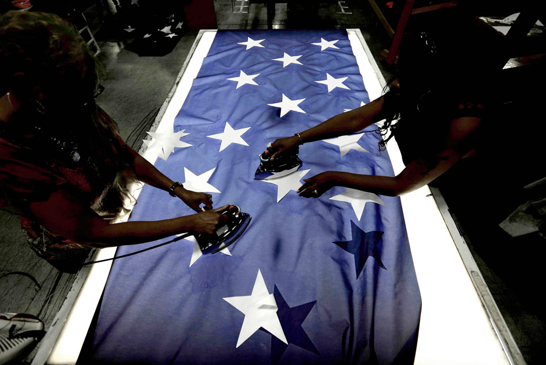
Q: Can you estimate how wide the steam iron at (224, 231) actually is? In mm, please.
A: Approximately 128 millimetres.
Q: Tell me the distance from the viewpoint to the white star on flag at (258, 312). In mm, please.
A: That's 985 millimetres.
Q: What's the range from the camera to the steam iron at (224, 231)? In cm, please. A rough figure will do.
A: Roughly 111 centimetres from the viewpoint.
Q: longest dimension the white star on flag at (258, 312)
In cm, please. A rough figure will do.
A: 28 centimetres, roughly.
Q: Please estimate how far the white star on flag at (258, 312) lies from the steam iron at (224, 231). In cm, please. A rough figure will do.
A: ~32 centimetres
